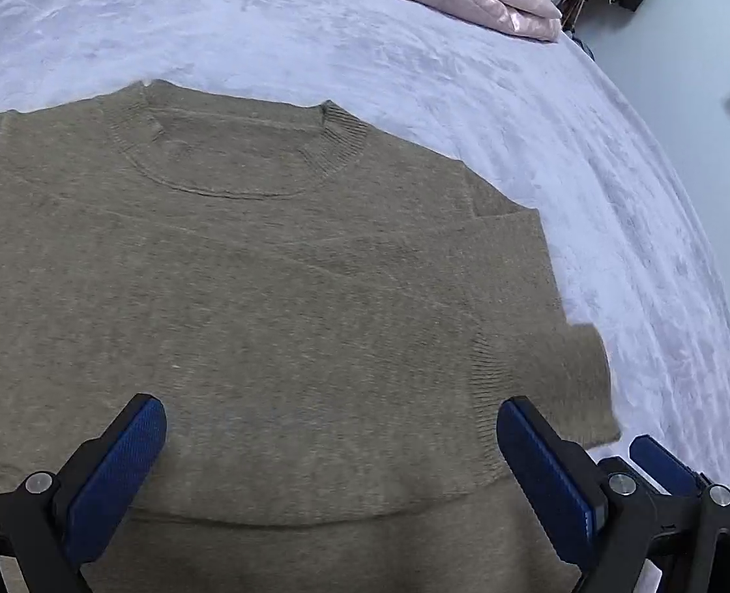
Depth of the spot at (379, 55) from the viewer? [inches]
I'd say 13.0 inches.
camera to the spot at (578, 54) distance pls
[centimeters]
The depth is 69.0 centimeters.
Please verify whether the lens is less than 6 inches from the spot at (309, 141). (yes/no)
no
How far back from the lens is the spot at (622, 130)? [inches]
20.7 inches or so.
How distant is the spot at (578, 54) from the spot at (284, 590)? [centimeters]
About 100.6 centimeters, straight-line.
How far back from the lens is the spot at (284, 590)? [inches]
5.3 inches, roughly.
